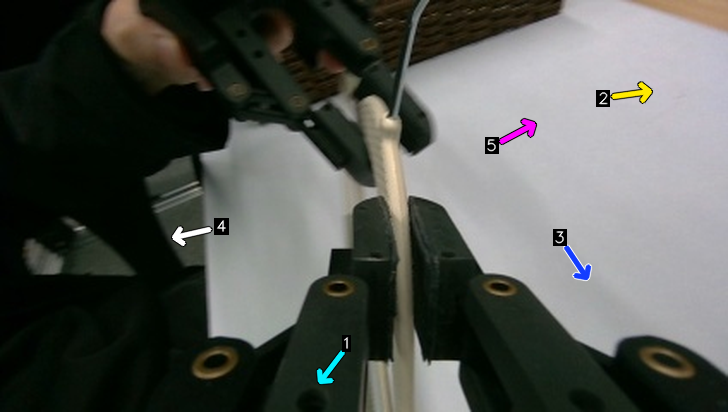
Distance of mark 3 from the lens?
217 mm.
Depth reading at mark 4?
1304 mm.
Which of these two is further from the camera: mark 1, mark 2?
Mark 2.
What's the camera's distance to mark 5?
313 mm.
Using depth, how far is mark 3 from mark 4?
1347 mm.
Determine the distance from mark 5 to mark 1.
316 mm.
